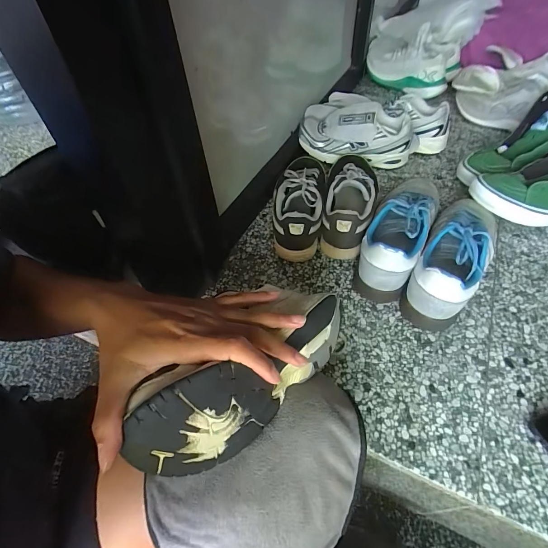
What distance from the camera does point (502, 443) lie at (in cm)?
36.6

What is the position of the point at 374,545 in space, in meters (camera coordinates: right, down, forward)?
(0.124, 0.335, 0.394)

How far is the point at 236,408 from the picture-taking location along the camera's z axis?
26.2cm

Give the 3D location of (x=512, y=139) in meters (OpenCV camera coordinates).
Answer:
(0.495, -0.279, 0.661)

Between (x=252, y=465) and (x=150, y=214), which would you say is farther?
(x=150, y=214)

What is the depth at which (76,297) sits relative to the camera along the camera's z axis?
302 mm

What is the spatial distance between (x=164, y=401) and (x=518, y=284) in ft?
1.79

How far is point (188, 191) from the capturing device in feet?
1.35

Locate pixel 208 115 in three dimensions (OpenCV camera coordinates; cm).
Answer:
(-16.0, -38.7, 77.4)

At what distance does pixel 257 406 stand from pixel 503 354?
1.184 ft

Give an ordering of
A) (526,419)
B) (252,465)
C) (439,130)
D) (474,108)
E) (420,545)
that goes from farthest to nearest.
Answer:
(474,108) → (439,130) → (420,545) → (526,419) → (252,465)

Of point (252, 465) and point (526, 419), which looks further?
point (526, 419)

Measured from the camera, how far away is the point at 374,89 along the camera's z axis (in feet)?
3.15

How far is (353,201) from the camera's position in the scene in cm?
60.4

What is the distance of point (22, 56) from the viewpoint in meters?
0.25

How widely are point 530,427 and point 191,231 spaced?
49.2 cm

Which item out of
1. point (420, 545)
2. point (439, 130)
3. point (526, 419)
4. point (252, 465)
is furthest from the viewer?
point (439, 130)

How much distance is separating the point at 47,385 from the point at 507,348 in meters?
0.79

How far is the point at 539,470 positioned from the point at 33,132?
1.28 metres

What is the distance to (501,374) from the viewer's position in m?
0.42

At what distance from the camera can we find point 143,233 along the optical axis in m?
0.46

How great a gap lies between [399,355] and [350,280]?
0.14 m

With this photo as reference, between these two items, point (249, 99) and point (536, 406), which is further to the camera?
point (249, 99)
